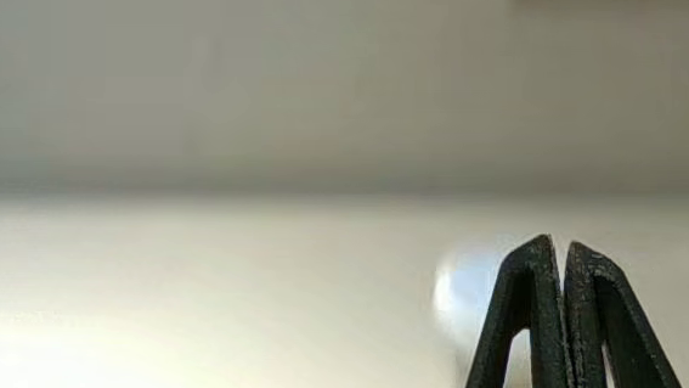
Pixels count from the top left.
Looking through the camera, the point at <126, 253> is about 53.4 cm away.
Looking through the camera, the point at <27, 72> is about 60.2 cm away.
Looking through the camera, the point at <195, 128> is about 59.4 cm away.
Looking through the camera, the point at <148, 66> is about 57.8 cm away.
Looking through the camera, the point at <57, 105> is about 61.0 cm away.
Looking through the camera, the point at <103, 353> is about 45.5 cm away.
